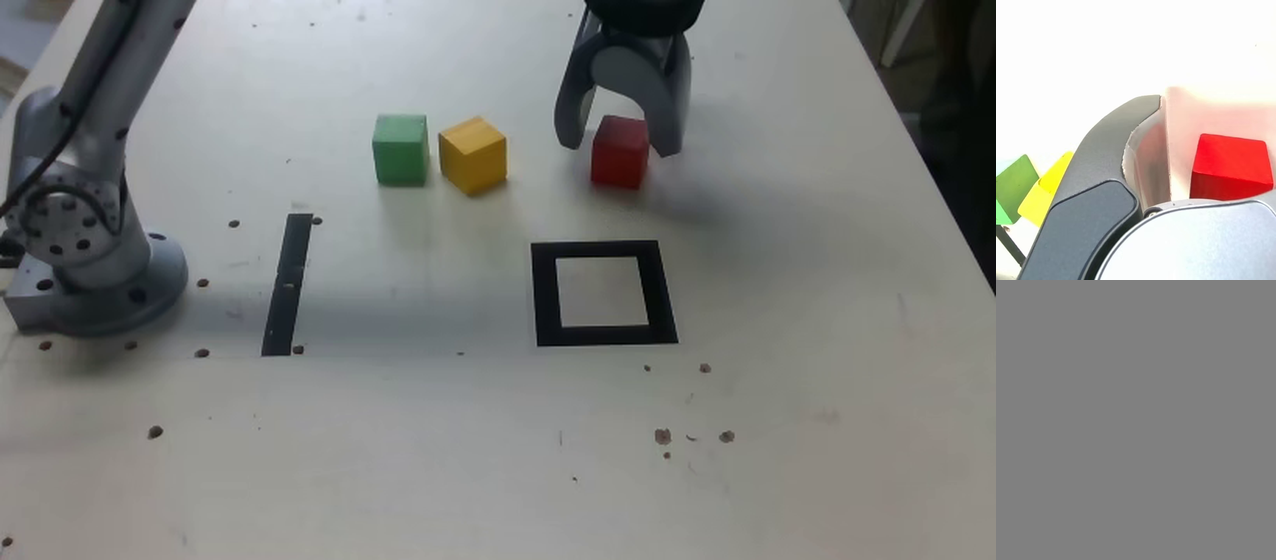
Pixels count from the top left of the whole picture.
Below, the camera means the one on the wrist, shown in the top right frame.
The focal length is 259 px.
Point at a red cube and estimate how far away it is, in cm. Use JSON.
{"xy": [1230, 167], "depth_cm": 13.4}
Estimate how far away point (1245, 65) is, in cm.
14.0
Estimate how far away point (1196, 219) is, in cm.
5.7
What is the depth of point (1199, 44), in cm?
14.1
